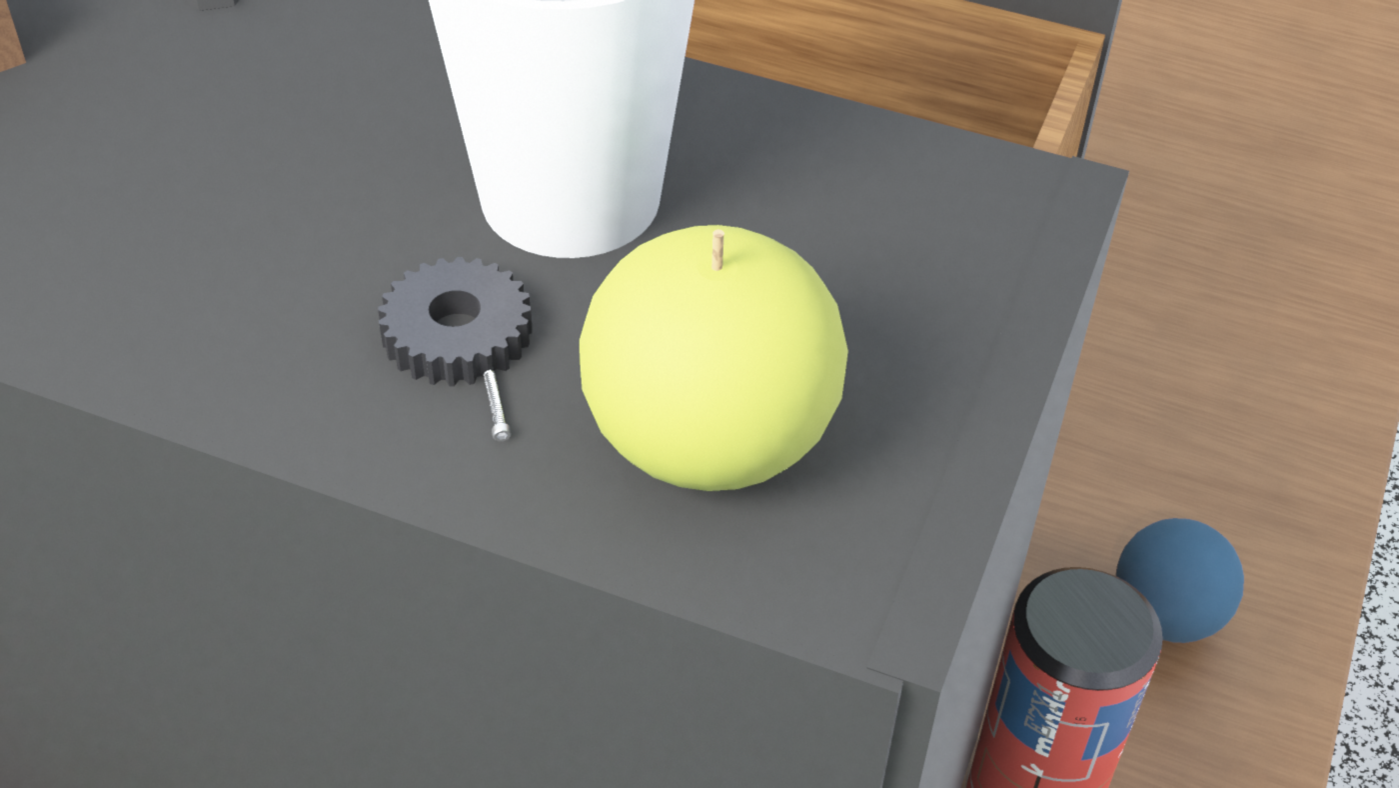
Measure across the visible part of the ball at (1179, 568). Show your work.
True size ≈ 5.3 cm
Opposite edges: (1148, 525), (1222, 627)
Size in pixels = √((1222 - 1148)² + (627 - 525)²) = 126 px
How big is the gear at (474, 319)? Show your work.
True size ≈ 3.9 cm
Opposite edges: (380, 326), (530, 316)
Size in pixels = √((530 - 380)² + (326 - 316)²) = 150 px
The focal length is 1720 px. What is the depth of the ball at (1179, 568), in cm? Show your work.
Depth = focal length × true size / size in pixels = 1720 × 5.3 / 126 = 72.3 cm
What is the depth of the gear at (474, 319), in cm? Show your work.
Depth = focal length × true size / size in pixels = 1720 × 3.9 / 150 = 44.7 cm
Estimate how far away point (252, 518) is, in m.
0.436
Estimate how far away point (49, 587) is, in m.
0.509
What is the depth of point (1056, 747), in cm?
62.7
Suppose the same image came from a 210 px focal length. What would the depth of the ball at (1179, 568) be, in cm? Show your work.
Depth = focal length × true size / size in pixels = 210 × 5.3 / 126 = 8.8 cm
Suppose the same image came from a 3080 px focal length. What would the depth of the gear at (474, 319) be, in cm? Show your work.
Depth = focal length × true size / size in pixels = 3080 × 3.9 / 150 = 80.1 cm
